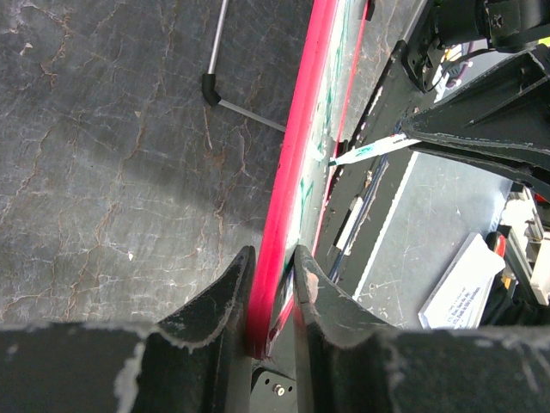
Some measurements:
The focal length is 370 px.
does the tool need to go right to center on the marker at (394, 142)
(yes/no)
Yes.
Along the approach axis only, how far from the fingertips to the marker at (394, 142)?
I'd say 4.3 inches.
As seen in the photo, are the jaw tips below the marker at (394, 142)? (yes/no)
Yes.
